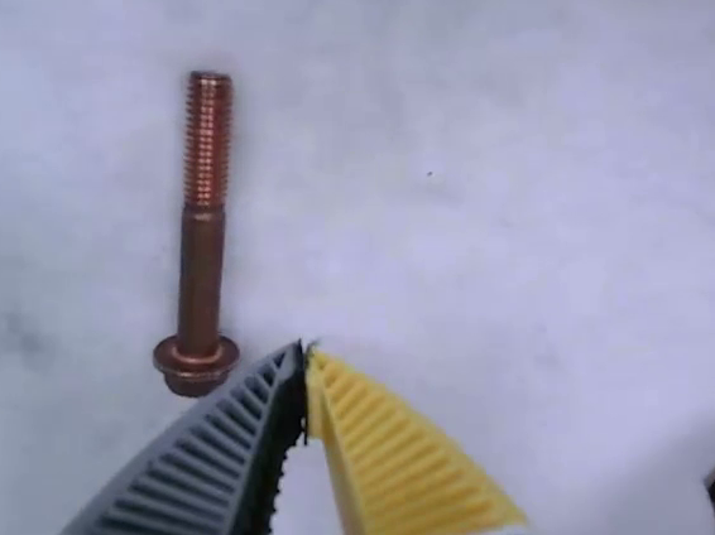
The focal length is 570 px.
Which sits further from the lens, the bare copper bolt at 202,229 or the spot at 121,500?
bare copper bolt at 202,229

Estimate how far from the lens the spot at 449,496 is. I need it in centimeters. Round it. Leave out the unit.
9

In this picture, how far from the camera is the spot at 67,459 (centimeters)? Round it. Leave out the unit.
16

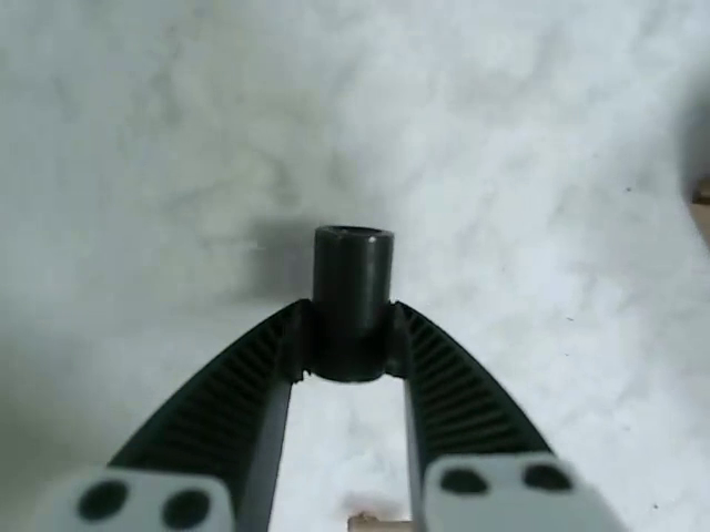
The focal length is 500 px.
Which sits further from the lens, the black sleeve at 353,272 or the spot at 496,183?
spot at 496,183

Estimate how far from the lens the spot at 232,375 is. I need it in centimeters. Round it. Leave out the unit.
11

In this picture, how far from the camera is the spot at 515,95 (centimeters)? Round it. Leave out the unit.
15

